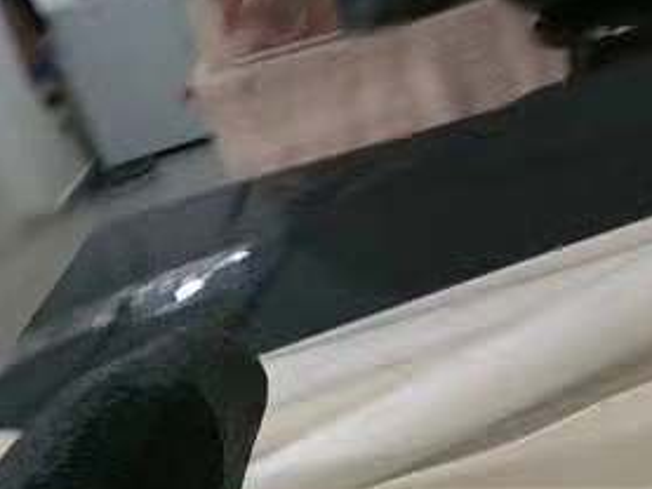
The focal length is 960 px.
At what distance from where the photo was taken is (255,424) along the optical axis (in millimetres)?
103

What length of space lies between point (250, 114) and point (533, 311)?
1.012 meters

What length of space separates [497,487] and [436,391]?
0.050m

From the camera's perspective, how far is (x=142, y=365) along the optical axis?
8.9 cm

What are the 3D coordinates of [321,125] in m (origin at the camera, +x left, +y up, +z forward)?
(0.003, 0.161, 1.324)

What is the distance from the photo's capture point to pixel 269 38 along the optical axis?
4.326ft

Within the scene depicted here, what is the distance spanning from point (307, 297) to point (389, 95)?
815 mm

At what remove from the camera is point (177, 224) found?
736 millimetres

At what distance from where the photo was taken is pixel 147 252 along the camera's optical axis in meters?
0.696

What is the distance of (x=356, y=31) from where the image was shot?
4.187 ft

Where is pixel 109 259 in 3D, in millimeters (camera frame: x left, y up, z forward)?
(148, -11, 705)

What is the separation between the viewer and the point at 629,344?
12.56 inches

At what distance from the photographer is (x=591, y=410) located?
0.294 meters

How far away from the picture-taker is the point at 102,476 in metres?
0.074

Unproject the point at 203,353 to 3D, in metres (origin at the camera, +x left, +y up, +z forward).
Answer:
(0.011, -0.010, 0.093)
